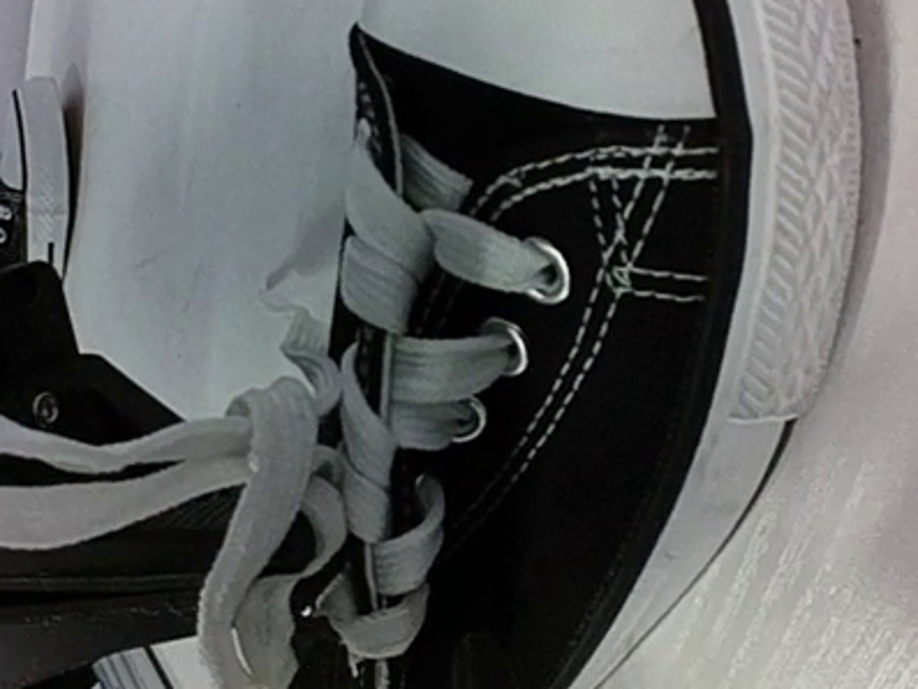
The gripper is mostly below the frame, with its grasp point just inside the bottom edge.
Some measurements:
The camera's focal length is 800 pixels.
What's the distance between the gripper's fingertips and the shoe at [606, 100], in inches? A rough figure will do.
3
